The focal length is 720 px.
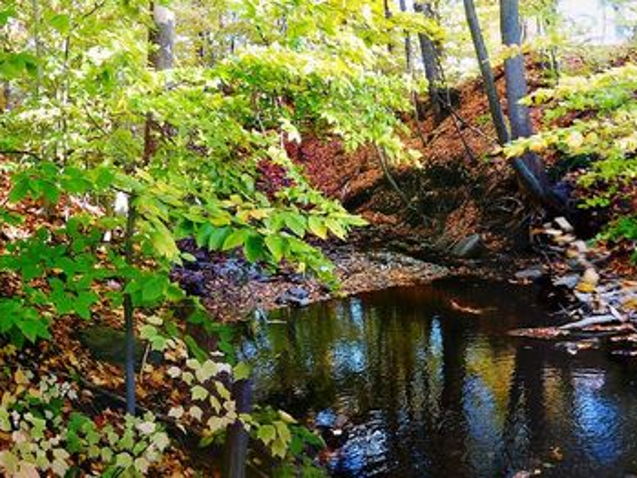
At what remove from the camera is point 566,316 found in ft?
29.5

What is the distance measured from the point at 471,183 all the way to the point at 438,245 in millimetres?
1888

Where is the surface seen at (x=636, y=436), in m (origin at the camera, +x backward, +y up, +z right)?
(-5.24, -1.52, 2.42)

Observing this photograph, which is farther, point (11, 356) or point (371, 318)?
point (371, 318)

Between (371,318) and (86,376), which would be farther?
(371,318)

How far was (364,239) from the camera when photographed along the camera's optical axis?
16.9 m

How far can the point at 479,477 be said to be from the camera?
197 inches

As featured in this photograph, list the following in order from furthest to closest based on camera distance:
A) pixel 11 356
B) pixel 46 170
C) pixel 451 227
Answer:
pixel 451 227
pixel 11 356
pixel 46 170

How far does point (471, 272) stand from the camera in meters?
12.7

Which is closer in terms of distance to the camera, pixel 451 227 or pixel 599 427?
pixel 599 427

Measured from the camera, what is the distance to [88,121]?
6.13m

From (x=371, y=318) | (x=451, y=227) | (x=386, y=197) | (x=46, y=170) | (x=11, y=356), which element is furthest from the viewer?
(x=386, y=197)

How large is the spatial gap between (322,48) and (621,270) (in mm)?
7265

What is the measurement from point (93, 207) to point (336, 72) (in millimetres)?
5295

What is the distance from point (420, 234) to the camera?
1636 cm

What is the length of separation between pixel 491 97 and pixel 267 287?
510 cm

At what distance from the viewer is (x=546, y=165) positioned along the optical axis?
1398 centimetres

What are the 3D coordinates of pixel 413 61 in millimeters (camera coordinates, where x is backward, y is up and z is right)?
(-21859, 5413, 2920)

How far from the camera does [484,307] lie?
9998 millimetres

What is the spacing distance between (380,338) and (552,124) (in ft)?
27.0

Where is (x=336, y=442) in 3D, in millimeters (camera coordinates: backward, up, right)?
(-5827, -1623, 162)

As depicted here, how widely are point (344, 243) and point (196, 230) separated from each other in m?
14.2

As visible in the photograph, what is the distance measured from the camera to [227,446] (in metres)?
4.42
